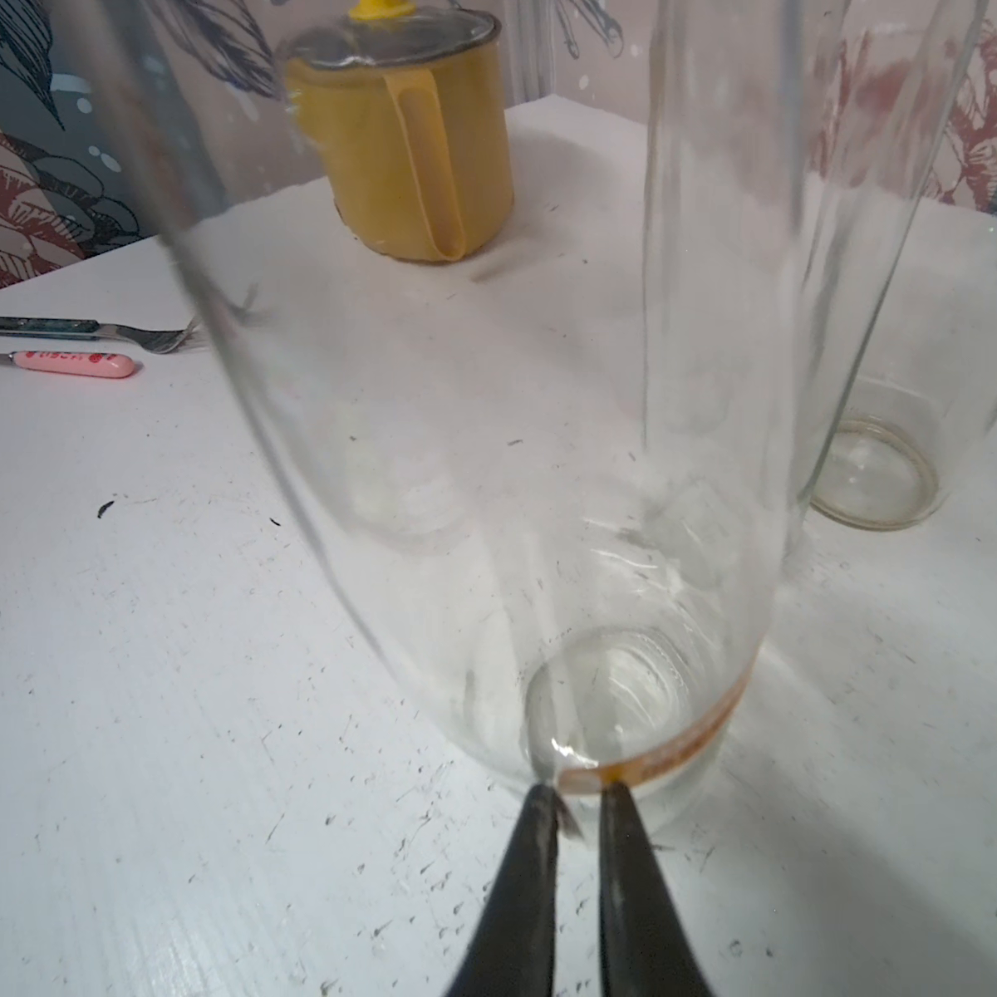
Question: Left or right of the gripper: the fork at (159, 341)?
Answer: Left, I think.

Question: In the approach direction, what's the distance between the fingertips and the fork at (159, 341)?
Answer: The fork at (159, 341): 32.1 centimetres.

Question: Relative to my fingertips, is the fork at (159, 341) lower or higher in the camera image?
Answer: In the camera image, the fork at (159, 341) appears higher than the fingertips.

